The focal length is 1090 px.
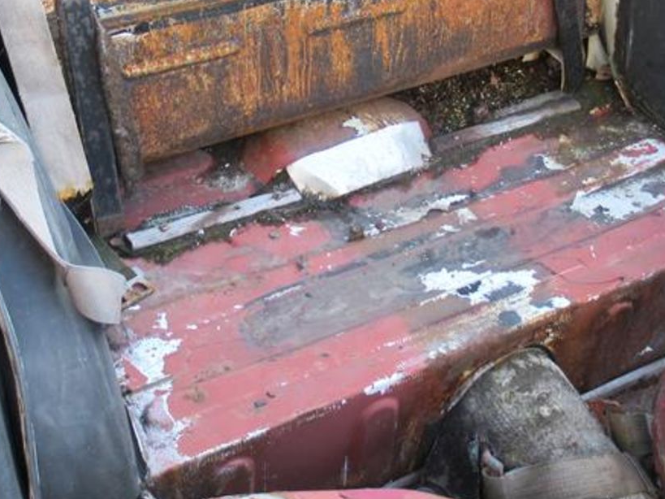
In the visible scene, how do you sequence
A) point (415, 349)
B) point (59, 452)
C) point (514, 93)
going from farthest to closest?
point (514, 93) > point (415, 349) > point (59, 452)

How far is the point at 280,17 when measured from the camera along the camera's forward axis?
204 cm

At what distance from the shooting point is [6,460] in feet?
4.27

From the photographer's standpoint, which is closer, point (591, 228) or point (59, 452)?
point (59, 452)

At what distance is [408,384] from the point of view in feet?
6.03

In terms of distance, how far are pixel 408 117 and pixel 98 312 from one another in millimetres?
1082

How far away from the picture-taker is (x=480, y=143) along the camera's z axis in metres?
2.37

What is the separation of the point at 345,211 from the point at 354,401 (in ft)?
1.67

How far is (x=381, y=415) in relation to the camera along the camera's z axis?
1.84 meters

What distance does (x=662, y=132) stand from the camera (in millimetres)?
2425

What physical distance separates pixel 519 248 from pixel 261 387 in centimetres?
61

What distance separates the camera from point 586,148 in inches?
93.7

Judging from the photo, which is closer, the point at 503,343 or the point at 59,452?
the point at 59,452

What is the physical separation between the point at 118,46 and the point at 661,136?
123 cm

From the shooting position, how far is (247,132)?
218 cm

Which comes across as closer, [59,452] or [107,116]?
[59,452]

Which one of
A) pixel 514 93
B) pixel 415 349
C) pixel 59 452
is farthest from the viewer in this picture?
pixel 514 93

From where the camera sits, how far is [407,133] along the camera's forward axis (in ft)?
7.63

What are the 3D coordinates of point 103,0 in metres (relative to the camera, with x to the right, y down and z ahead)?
(-0.39, -0.42, 1.84)

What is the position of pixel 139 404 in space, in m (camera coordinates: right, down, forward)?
(-0.30, 0.24, 1.76)

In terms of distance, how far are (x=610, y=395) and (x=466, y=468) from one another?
0.46 metres

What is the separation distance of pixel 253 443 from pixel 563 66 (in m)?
1.21

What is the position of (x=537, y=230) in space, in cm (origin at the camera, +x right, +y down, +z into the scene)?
(41, -4, 215)
